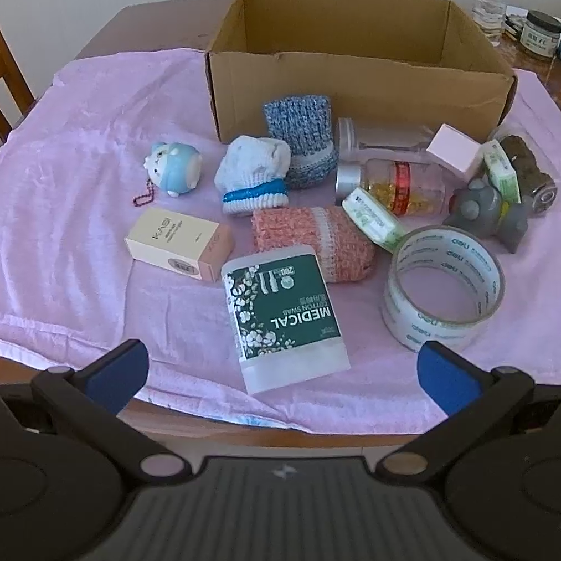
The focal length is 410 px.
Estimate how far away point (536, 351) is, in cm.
26.0
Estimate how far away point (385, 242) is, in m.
0.269
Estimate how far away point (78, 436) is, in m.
0.068
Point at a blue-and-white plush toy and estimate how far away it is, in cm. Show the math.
Position in the image: (173, 167)
Edge pixels: (166, 192), (178, 142)
Size in pixels = sqrt((178 - 166)^2 + (192 - 142)^2) = 51 px
Actual size: about 4.4 cm
Depth = focal length * actual size / size in pixels = 410 * 4.4 / 51 = 35.4 cm
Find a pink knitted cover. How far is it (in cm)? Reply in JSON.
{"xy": [345, 255], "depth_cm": 28.8}
